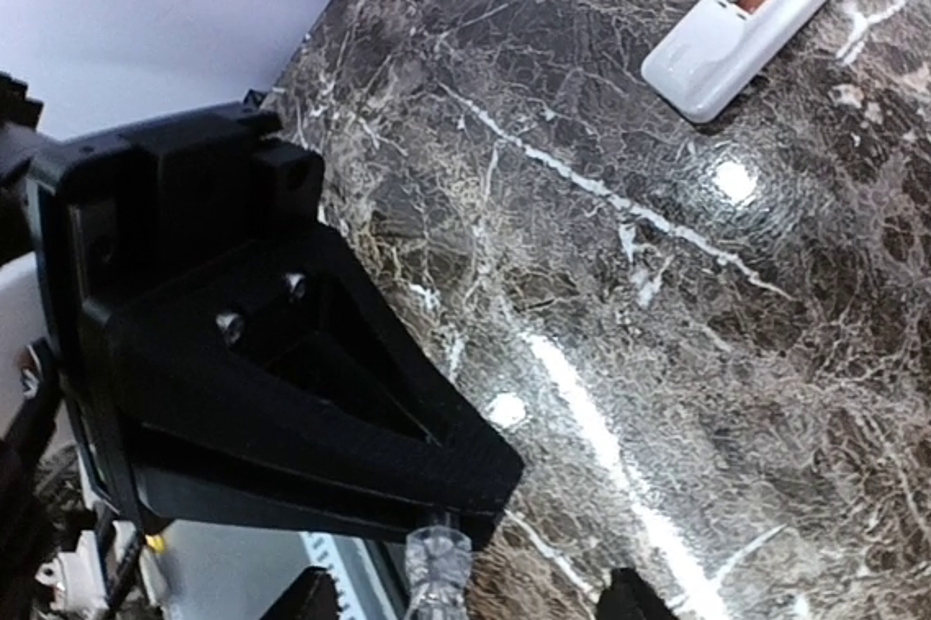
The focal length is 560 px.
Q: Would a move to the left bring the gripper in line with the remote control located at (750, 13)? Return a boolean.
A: false
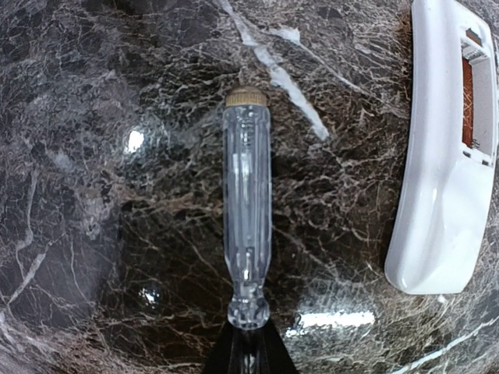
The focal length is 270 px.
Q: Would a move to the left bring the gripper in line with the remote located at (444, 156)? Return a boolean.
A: false
